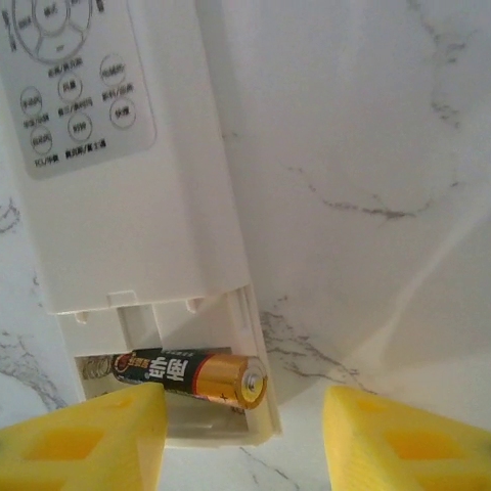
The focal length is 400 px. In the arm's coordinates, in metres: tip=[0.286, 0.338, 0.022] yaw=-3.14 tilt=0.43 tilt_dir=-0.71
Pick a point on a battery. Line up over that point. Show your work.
Battery: at (232, 381)
Where the gripper would land: (244, 404)
Gap right in the image ≈ 0.000 m
Gap up in the image ≈ 0.010 m
Image right, in the arm's axes = (cos(yaw), sin(yaw)) = (cos(-3.14), sin(-3.14)) = (-1.000, -0.002)
Image up, in the arm's axes = (-sin(yaw), cos(yaw)) = (0.002, -1.000)
Move = gap right · image right + gap up · image up = 0.000 · (-1.000, -0.002) + 0.010 · (0.002, -1.000) = (0.000, -0.010) m
Goal = tip + move = (0.286, 0.338) + (0.000, -0.010) = (0.286, 0.328) m
Length of the move = √(0.000² + (-0.010)²) = 0.010 m
Lined up already (within 0.02 m)? 0.010 < 0.02, so yes
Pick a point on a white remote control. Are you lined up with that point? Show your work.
White remote control: at (65, 53)
Where the gripper would land: (244, 404)
Gap right in the image ≈ -0.037 m
Gap up in the image ≈ 0.077 m
Image right, in the arm's axes = (cos(yaw), sin(yaw)) = (cos(-3.14), sin(-3.14)) = (-1.000, -0.002)
Image up, in the arm's axes = (-sin(yaw), cos(yaw)) = (0.002, -1.000)
Move = gap right · image right + gap up · image up = -0.037 · (-1.000, -0.002) + 0.077 · (0.002, -1.000) = (0.037, -0.077) m
Goal = tip + move = (0.286, 0.338) + (0.037, -0.077) = (0.323, 0.261) m
Length of the move = √(0.037² + (-0.077)²) = 0.085 m
Lined up (within 0.02 m)? 0.085 ≥ 0.02, so no
